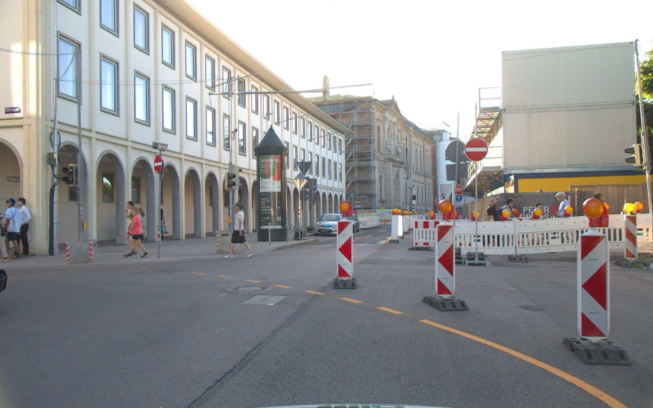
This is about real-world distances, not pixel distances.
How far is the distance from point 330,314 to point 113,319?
294 centimetres

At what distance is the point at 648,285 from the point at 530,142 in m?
17.5

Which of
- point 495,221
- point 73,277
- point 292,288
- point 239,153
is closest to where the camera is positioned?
point 292,288

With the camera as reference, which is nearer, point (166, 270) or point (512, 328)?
point (512, 328)

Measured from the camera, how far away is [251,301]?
8.67 meters

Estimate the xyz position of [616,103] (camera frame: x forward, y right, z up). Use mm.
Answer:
(26091, 13539, 4400)

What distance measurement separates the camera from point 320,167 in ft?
195

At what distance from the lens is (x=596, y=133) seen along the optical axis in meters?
26.2

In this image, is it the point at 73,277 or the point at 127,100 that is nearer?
the point at 73,277

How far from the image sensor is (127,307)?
8.29 meters

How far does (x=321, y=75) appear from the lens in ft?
62.3

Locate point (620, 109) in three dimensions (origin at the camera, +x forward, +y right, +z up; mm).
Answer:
(26036, 13706, 4123)

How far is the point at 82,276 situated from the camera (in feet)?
39.7

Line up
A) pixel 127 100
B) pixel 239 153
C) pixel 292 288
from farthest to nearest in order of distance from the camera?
1. pixel 239 153
2. pixel 127 100
3. pixel 292 288

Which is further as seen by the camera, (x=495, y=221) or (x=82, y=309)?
(x=495, y=221)

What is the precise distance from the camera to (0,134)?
60.5 ft

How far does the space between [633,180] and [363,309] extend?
19865 mm

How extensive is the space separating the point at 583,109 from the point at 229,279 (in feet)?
70.5

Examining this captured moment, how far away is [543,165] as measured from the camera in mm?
26338

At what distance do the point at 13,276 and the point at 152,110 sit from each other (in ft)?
64.0

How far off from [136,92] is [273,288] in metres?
17.4

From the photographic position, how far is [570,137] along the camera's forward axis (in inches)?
1042

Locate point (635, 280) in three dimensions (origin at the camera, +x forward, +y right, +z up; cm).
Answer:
(1092, 603, -151)
